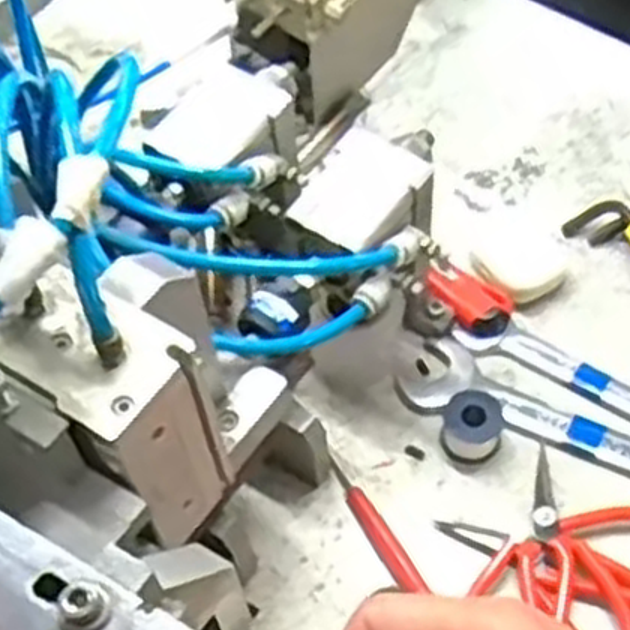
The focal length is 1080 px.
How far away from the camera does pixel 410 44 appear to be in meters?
0.68

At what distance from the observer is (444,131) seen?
0.65 m

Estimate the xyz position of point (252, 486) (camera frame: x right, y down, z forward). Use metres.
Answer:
(-0.030, 0.083, 0.520)

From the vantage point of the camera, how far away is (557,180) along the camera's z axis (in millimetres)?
624

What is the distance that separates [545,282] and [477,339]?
46 mm

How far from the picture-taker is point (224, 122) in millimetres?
523

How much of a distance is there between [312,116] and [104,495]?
1.110 ft

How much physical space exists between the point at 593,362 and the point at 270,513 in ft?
0.60

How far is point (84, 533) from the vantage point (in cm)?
33.7

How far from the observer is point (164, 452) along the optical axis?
1.183 ft

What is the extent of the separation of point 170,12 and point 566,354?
0.33m

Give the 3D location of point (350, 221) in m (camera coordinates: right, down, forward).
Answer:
(0.016, -0.039, 0.476)

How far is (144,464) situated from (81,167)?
0.09m

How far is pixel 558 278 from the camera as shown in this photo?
56.5cm

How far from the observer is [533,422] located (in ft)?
1.72

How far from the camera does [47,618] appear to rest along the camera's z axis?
0.27 metres

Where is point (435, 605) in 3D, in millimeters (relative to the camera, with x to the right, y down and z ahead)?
(35, 84, 303)

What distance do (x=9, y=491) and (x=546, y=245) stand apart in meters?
0.35
